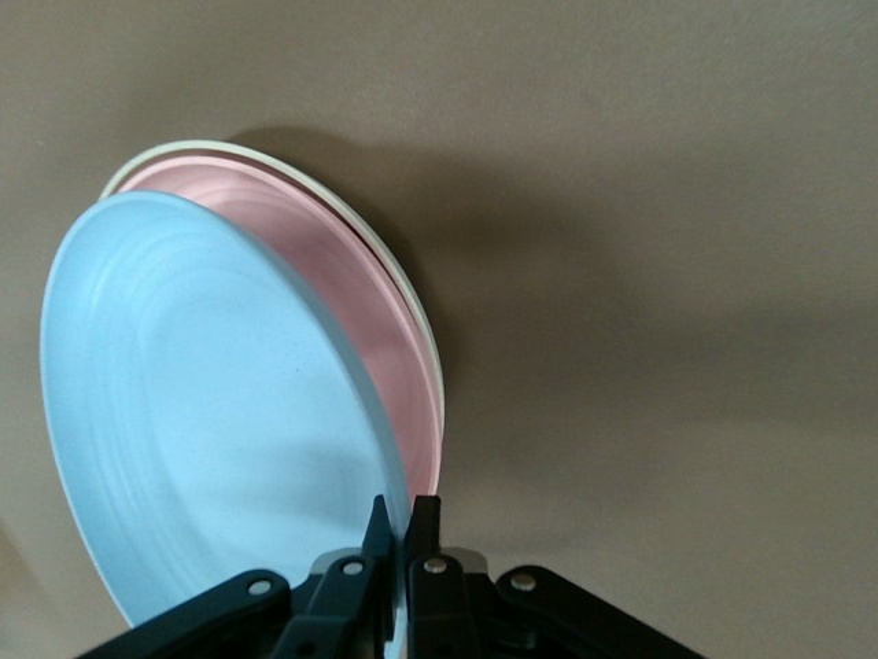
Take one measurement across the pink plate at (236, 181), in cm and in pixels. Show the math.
True size: about 16.2 cm
Opposite edges: (168, 145), (442, 412)
Apparent size = sqrt((442 - 168)^2 + (412 - 145)^2) = 383 px
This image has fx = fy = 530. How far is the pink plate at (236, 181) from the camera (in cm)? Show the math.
Distance = focal length * true size / apparent size = 530 * 16.2 / 383 = 22.4 cm
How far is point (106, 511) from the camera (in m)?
0.23
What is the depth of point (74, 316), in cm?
21.4
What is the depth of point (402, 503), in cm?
14.4
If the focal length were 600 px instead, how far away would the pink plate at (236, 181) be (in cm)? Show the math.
Distance = focal length * true size / apparent size = 600 * 16.2 / 383 = 25.4 cm
